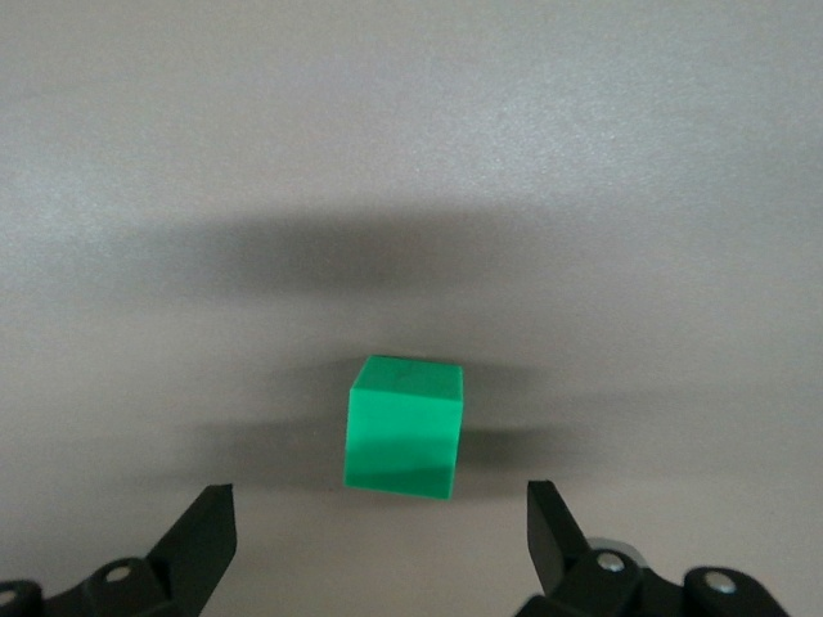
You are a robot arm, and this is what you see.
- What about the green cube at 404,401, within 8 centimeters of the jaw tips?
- yep
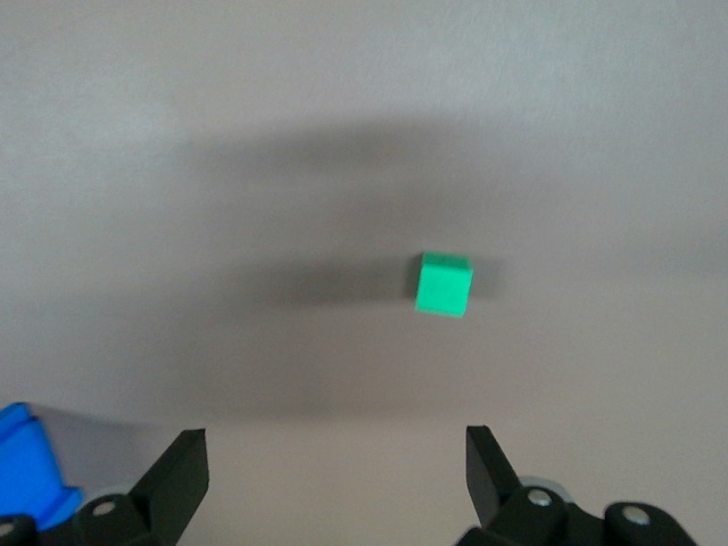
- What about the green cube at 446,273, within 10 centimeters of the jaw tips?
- nope
